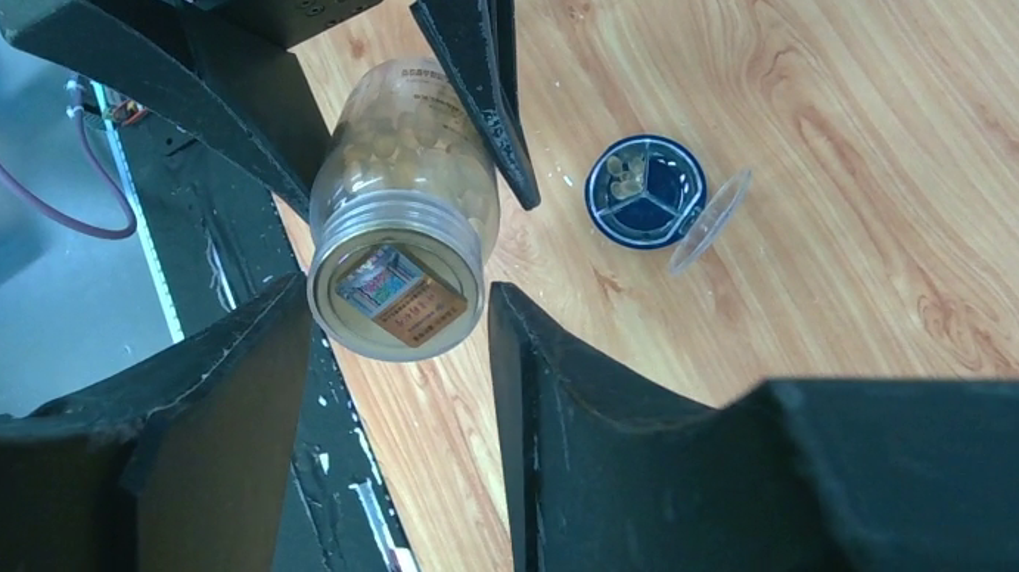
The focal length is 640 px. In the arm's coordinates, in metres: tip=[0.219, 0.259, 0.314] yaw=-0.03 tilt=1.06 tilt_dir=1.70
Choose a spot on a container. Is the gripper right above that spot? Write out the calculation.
Container: pixel (404, 189)
Spot straight below the gripper: (397, 291)
Error right in the picture ~ 0.004 m
Error up in the picture ~ 0.023 m
Picture right, in the arm's axes = (cos(yaw), sin(yaw)) = (cos(-0.03), sin(-0.03)) = (1.000, -0.030)
Picture up, in the arm's axes = (-sin(yaw), cos(yaw)) = (0.030, 1.000)
Move = error right * picture right + error up * picture up = 0.004 * (1.000, -0.030) + 0.023 * (0.030, 1.000) = (0.005, 0.023) m
New position = tip + move = (0.219, 0.259) + (0.005, 0.023) = (0.224, 0.282) m
Distance to move = sqrt(0.005**2 + 0.023**2) = 0.024 m
Lined up (within 0.02 m)? 0.024 >= 0.02, so no
